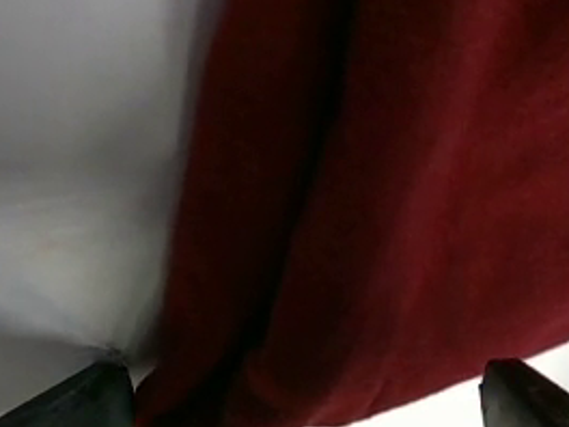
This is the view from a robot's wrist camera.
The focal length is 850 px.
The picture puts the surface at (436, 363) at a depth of 18 cm.
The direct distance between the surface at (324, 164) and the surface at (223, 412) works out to 6 cm.
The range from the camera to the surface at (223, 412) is 15 cm.
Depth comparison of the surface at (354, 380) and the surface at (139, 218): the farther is the surface at (354, 380).
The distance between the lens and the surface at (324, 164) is 12 cm.
